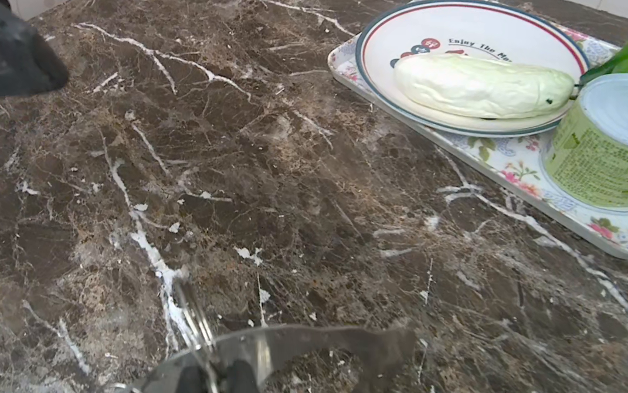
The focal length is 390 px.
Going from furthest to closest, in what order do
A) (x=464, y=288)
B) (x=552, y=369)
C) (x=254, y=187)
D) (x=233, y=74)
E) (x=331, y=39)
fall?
(x=331, y=39), (x=233, y=74), (x=254, y=187), (x=464, y=288), (x=552, y=369)

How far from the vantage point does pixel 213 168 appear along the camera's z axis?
35.6 cm

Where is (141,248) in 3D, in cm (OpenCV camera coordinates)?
(-14.2, 4.1, 30.4)

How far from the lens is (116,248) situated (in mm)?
301

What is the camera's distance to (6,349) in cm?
25.0

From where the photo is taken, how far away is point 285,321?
0.284m

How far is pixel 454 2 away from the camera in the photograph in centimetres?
47.8

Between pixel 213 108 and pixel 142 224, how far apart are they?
0.146 m

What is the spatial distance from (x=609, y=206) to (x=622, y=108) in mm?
67

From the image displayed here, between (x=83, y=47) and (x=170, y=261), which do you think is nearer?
(x=170, y=261)

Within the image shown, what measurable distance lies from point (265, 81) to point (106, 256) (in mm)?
242

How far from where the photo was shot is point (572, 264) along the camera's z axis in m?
0.331

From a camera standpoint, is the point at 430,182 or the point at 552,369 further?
the point at 430,182

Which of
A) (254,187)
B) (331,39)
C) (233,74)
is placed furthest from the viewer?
(331,39)

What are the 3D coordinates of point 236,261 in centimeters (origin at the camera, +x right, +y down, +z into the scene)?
(-6.2, 4.7, 30.5)

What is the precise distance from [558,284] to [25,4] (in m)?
0.731

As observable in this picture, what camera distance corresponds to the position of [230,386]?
8.1 cm

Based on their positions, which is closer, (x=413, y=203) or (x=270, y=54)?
(x=413, y=203)

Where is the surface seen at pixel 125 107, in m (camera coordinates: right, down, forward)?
(-0.206, -0.091, 0.393)

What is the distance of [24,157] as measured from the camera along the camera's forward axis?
0.346m

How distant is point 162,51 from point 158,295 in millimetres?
304

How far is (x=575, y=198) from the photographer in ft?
1.170

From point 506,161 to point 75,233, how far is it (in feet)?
1.215
